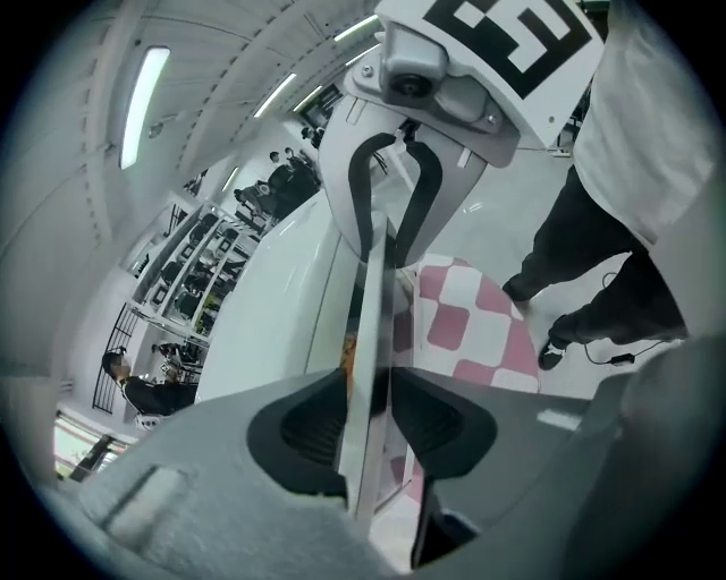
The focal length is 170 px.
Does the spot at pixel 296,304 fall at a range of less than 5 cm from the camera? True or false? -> false
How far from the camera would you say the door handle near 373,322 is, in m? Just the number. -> 0.105
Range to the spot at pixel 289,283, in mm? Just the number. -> 134
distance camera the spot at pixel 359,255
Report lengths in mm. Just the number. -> 131
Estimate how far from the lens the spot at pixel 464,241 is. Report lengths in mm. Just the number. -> 1142
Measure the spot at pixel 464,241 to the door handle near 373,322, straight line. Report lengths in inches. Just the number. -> 51.4
